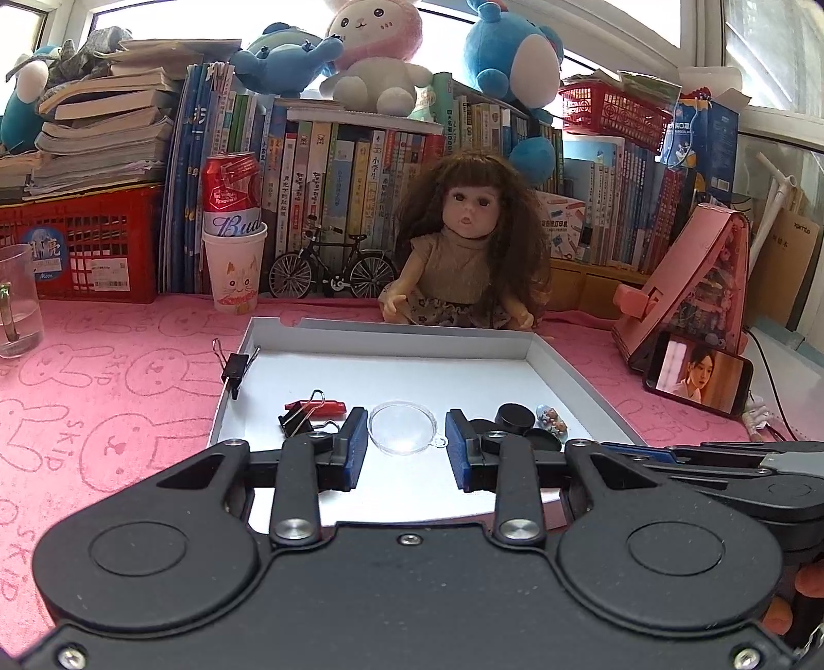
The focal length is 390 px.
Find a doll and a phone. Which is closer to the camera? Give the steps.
Doll: at (470, 247), depth ≈ 43.9 cm
Phone: at (688, 370), depth ≈ 38.7 cm
Comparison: 38.7 < 43.9
Closer: phone
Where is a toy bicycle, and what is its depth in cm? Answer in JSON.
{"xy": [296, 273], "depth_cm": 47.8}
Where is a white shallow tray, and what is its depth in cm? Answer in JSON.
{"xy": [367, 366], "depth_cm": 35.9}
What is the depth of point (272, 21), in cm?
49.0
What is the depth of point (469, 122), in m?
0.514
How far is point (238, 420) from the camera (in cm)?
24.7
